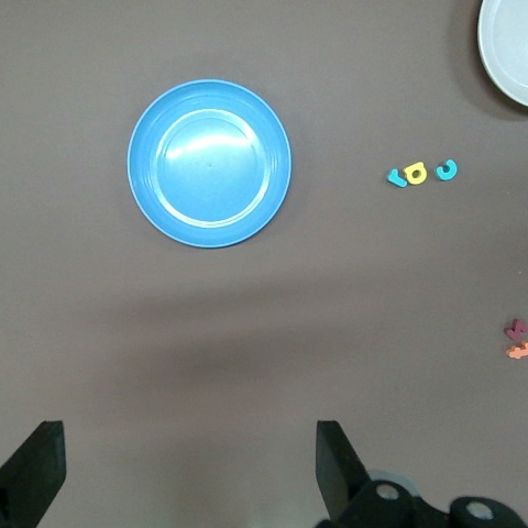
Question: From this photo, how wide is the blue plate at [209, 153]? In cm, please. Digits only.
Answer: 19.8

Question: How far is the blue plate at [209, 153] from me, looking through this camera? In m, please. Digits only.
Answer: 0.530

